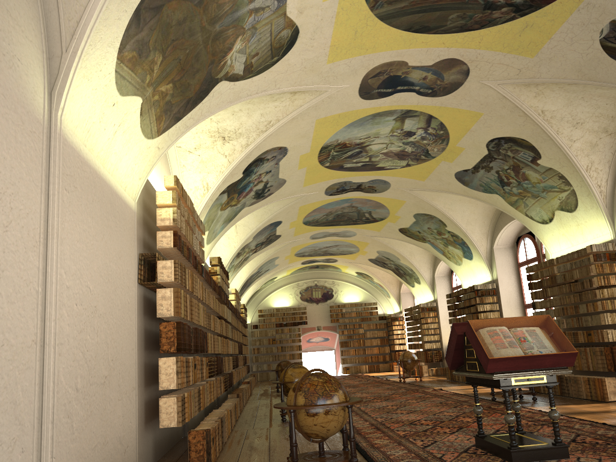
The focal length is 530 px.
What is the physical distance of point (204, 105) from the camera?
358 inches

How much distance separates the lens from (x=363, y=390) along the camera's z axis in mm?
21690

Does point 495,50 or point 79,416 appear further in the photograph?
point 495,50

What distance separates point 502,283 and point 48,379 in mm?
19194

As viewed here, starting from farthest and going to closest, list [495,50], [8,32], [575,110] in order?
1. [575,110]
2. [495,50]
3. [8,32]

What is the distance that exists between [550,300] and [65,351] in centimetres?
1401

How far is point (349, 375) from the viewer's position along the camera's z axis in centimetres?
3445

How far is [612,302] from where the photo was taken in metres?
13.1

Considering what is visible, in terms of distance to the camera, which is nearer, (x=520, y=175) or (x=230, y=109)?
(x=230, y=109)

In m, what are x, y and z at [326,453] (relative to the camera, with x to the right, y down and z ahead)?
(0.26, 3.05, 7.69)

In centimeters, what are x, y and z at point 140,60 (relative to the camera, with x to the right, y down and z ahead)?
(-207, -224, 660)

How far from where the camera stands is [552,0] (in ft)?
30.2

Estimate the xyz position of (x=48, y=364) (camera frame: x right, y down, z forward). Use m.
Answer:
(-2.37, 1.12, 4.86)

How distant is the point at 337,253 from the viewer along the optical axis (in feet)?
107

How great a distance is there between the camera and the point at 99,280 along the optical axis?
6396 millimetres

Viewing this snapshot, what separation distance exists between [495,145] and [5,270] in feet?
43.4

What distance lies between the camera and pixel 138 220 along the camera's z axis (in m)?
8.96

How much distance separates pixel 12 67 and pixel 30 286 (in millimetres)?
1914

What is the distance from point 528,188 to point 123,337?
42.0 ft

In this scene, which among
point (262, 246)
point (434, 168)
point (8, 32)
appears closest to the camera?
point (8, 32)

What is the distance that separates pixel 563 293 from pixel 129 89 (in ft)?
42.6

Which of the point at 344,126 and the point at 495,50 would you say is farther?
the point at 344,126

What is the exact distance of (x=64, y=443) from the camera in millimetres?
5065
